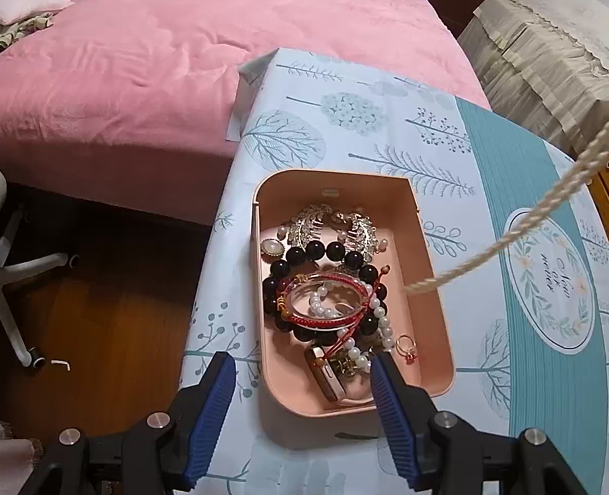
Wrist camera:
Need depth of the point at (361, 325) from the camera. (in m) 0.208 meters
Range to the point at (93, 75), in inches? 21.3 inches
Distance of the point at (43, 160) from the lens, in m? 0.547 meters
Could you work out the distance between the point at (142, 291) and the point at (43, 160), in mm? 482 millimeters
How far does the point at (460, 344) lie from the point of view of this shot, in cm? 24.7 centimeters
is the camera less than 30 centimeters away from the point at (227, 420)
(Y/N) Y
